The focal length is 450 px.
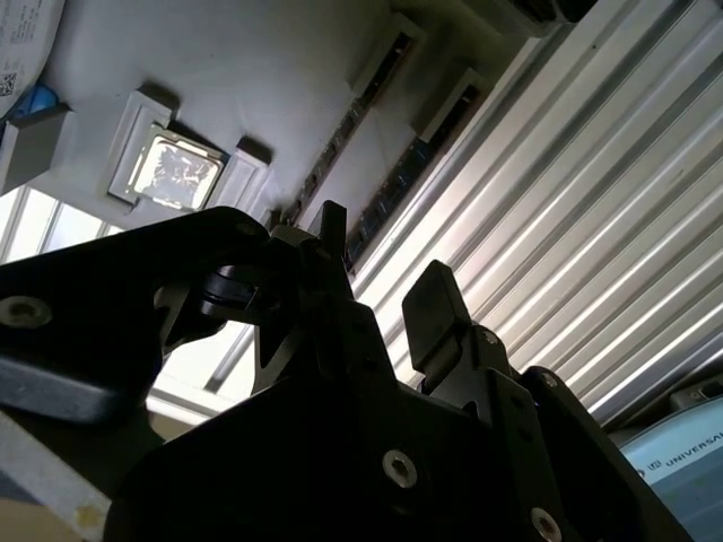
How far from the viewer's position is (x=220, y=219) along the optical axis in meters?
0.106

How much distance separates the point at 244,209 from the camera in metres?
0.224

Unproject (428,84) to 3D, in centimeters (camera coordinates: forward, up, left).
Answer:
(20.5, 8.6, -3.1)

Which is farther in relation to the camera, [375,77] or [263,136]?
[263,136]

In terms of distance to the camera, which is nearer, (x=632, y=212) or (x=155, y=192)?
(x=155, y=192)

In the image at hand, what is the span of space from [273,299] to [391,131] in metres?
0.132

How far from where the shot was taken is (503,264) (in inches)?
10.49

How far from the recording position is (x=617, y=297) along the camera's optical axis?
0.287 m

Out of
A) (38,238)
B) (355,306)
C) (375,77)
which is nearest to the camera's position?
(355,306)

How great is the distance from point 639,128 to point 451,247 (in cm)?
11.5

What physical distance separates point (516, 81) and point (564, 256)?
0.109 meters

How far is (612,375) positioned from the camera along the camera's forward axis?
32.5 centimetres

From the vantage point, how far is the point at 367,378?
0.251 ft

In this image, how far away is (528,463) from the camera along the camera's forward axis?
0.075m

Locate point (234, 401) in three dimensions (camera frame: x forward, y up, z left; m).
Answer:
(0.308, -0.091, 0.087)

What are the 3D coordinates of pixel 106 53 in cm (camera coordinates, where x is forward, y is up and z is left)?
(18.8, 9.2, 10.8)

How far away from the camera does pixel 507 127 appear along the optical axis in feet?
0.736

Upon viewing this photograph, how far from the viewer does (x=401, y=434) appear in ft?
0.224

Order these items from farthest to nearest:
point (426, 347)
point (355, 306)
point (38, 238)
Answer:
point (38, 238) → point (426, 347) → point (355, 306)

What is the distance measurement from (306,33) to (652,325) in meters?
0.286

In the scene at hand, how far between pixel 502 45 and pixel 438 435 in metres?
0.185

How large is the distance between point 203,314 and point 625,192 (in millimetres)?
241
